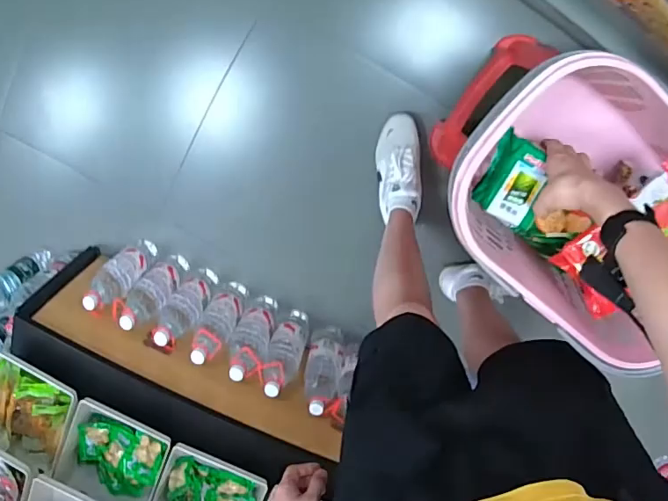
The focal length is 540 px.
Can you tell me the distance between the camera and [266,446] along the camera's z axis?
1.14 metres

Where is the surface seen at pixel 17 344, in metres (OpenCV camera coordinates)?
(-0.721, 0.175, 1.057)

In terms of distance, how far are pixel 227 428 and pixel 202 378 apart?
0.13m

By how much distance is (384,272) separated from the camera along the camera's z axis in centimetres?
102.8

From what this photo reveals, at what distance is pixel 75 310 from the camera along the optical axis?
116.9cm

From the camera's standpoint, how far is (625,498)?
44.4 cm

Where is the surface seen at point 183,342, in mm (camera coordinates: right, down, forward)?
(-358, 206, 1233)

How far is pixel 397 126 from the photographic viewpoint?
1.23 m

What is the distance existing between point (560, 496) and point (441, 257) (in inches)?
37.32

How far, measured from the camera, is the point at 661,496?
467mm

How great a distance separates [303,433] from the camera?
116.1 cm

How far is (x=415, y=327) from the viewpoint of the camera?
86.3 centimetres

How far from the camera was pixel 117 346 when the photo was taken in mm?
1172

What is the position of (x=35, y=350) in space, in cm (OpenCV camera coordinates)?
(-67.8, 19.3, 107.1)
